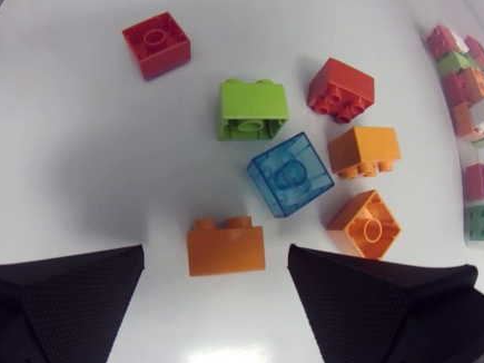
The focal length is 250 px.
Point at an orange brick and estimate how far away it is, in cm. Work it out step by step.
Location: (225, 249)
Opposite edges: (188, 248), (263, 242)
Span in pixels = sqrt((263 - 188)^2 + (248 - 242)^2) = 75 px
Physical span: about 3.1 cm
Depth = focal length * physical span / span in pixels = 250 * 3.1 / 75 = 10.3 cm
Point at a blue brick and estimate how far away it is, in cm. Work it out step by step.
Location: (289, 175)
Opposite edges: (274, 148), (305, 202)
Span in pixels = sqrt((305 - 274)^2 + (202 - 148)^2) = 62 px
Physical span: about 3.0 cm
Depth = focal length * physical span / span in pixels = 250 * 3.0 / 62 = 12.1 cm
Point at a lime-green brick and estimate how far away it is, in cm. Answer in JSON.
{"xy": [253, 100], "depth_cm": 11.2}
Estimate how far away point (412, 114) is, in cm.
15.7
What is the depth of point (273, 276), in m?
0.131
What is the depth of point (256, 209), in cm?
13.6
